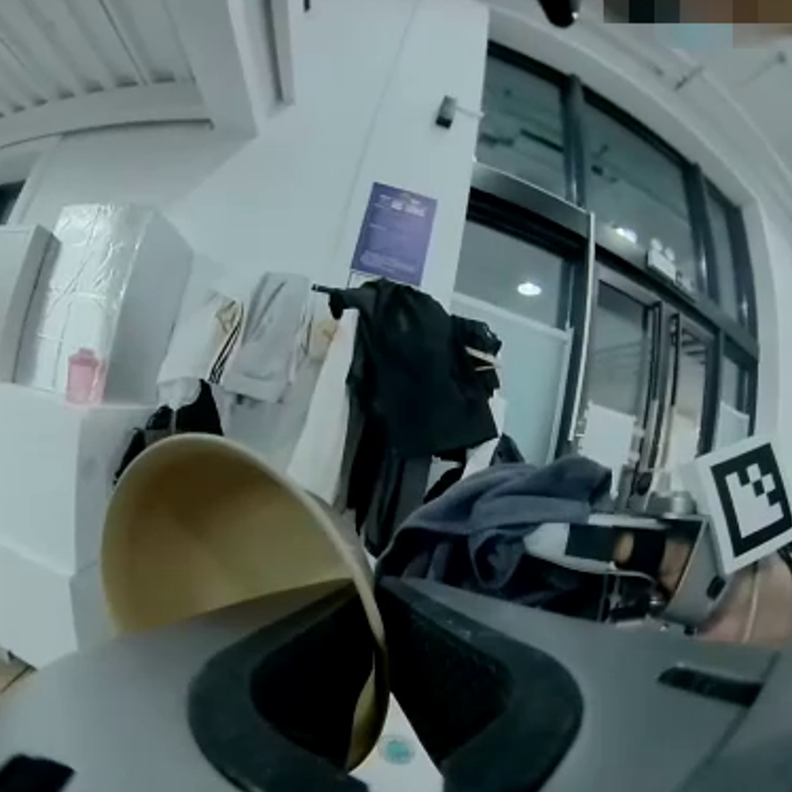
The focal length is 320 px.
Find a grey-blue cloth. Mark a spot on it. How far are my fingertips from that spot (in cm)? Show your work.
Where the fingertips would meet: pixel (387, 572), depth ~ 11.0 cm
Grey-blue cloth: pixel (471, 532), depth ~ 18.2 cm
Ahead = object depth - fingertip depth = 18.2 - 11.0 = 7.2 cm
Right of the fingertips ~ 5.5 cm
Down from the fingertips ~ 1.1 cm
Distance = sqrt(ahead**2 + right**2 + down**2) = sqrt(7.2**2 + 5.5**2 + 1.1**2) = 9.1 cm
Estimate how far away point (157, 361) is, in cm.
109.7
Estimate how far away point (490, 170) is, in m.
1.515
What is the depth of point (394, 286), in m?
0.961
